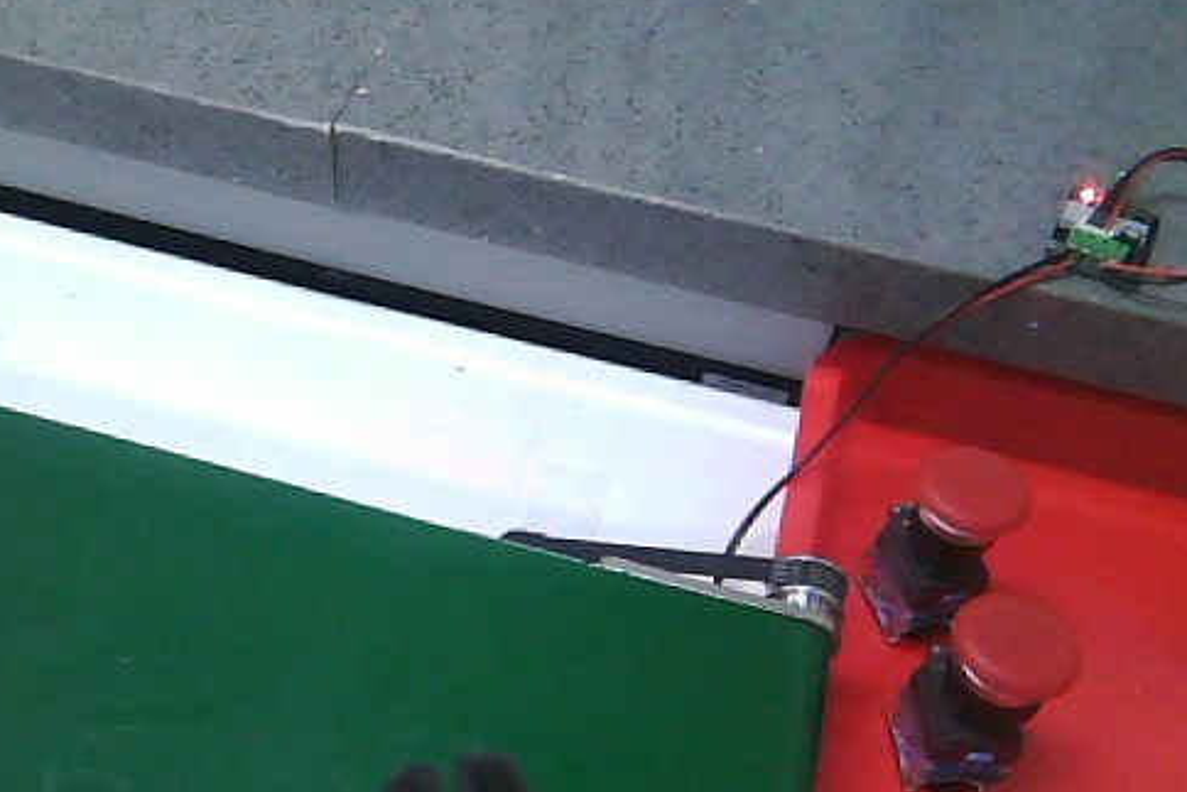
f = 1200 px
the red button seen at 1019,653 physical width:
3.5 cm
